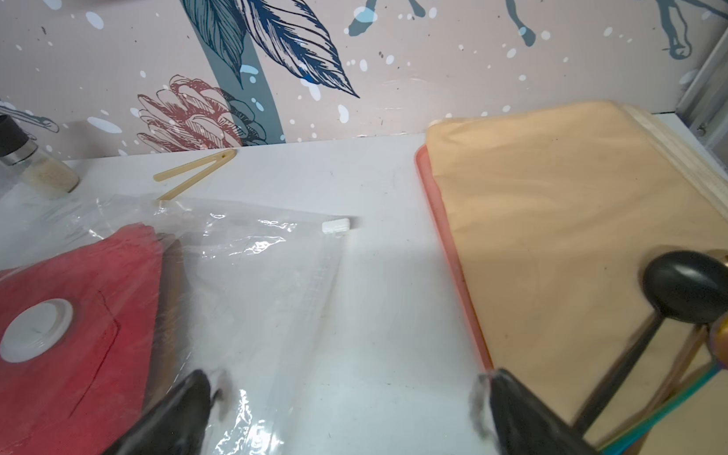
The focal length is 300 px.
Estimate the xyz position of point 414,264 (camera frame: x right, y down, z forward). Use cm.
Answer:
(5.2, 3.6, 31.7)

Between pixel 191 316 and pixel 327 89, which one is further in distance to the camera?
pixel 327 89

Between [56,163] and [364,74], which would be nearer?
[364,74]

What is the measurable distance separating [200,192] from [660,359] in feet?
1.757

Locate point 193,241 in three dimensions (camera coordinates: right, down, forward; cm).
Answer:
(-23.0, 1.8, 38.5)

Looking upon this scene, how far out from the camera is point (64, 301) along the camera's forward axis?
0.871ft

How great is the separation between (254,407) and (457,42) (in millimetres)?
456

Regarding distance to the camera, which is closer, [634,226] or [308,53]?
[634,226]

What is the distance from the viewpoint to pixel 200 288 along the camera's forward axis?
13.36 inches

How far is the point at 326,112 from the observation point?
1.572 ft

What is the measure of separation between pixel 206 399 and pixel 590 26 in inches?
20.07

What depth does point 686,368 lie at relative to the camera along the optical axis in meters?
0.228

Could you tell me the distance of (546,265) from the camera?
0.289m

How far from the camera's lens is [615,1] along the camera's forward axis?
350mm

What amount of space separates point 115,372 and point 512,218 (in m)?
0.389

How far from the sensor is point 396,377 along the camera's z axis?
0.257 meters

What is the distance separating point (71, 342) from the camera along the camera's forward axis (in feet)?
0.808

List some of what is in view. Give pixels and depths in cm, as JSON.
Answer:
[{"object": "pink tray", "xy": [447, 249], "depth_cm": 31.6}, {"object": "zip slider", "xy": [336, 225], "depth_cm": 36.0}, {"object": "white valve disc", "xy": [35, 330], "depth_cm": 24.4}]
